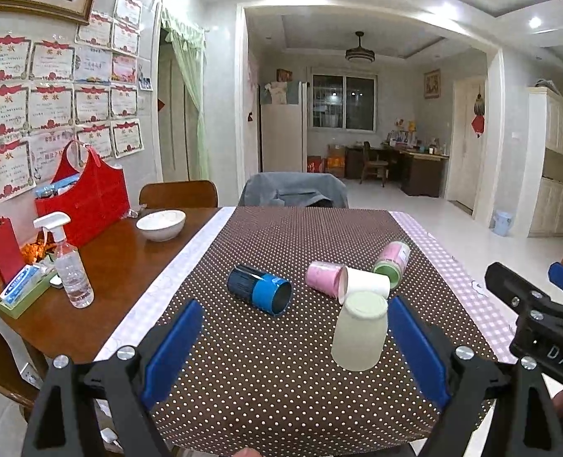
From where the picture was taken, the spot at pixel (208, 85) is about 2.24 m away.
The estimated depth of the spot at pixel (331, 387) from the camera is 0.30 m.
When the spot at pixel (307, 32) and the spot at pixel (81, 168) are compared by distance to the camera, the closer is the spot at pixel (81, 168).
Relative to the camera, the spot at pixel (425, 39) sits at a depth of 2.70 m.
Between the spot at pixel (418, 423) and the spot at pixel (453, 159), the lens is nearest to the spot at pixel (418, 423).
